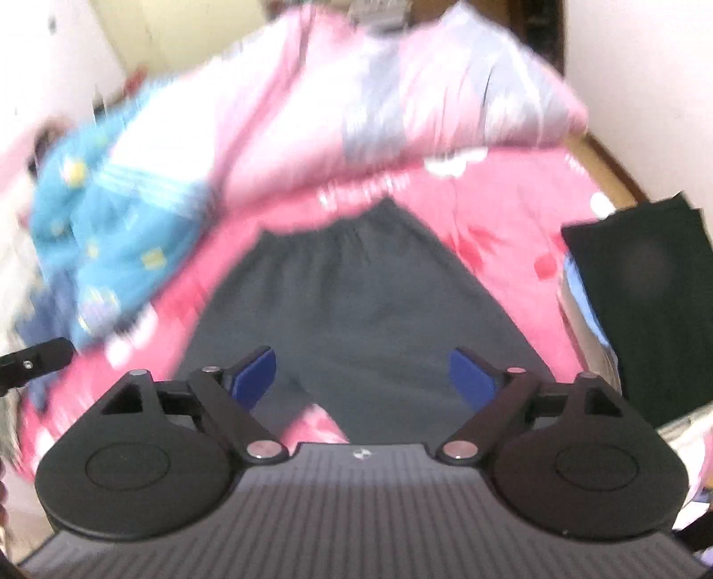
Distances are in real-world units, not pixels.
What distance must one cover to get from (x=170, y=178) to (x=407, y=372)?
1.976 ft

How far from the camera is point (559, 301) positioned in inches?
17.35

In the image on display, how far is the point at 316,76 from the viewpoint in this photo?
27.76 inches

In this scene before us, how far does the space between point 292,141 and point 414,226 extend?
0.299 meters

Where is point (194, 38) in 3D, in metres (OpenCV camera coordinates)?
(-1.058, -1.513, 1.502)

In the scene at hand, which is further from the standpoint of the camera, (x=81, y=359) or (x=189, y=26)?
(x=189, y=26)

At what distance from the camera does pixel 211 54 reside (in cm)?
161.8

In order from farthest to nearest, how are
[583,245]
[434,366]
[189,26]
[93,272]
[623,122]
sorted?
[189,26] → [623,122] → [93,272] → [434,366] → [583,245]

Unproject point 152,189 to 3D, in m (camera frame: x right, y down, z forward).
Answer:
(-0.458, -0.195, 0.610)

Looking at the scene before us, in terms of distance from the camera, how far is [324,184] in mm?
673

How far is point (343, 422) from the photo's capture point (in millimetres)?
413

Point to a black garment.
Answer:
[651, 303]

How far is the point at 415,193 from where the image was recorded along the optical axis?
652mm

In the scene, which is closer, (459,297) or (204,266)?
(459,297)

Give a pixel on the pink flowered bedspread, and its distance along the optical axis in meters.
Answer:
[504,223], 0.562 meters

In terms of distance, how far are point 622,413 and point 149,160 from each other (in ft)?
2.764

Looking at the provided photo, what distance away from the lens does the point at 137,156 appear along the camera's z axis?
0.631 metres

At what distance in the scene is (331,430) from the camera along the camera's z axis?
1.365ft

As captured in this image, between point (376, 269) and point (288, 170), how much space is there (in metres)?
0.279
